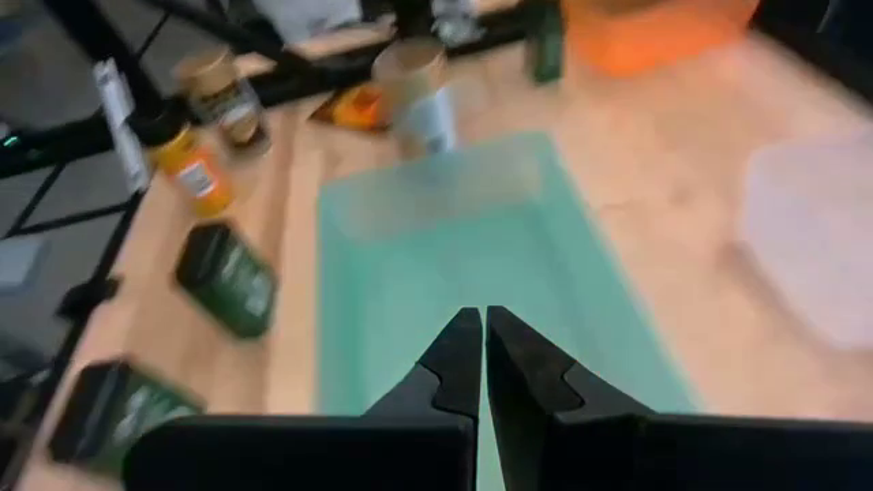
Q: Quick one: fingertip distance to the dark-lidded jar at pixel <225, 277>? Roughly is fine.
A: Something like 10 inches.
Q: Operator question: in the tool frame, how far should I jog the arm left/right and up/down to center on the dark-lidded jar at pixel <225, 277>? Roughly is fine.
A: The gripper should go 6 inches left and 3 inches down.
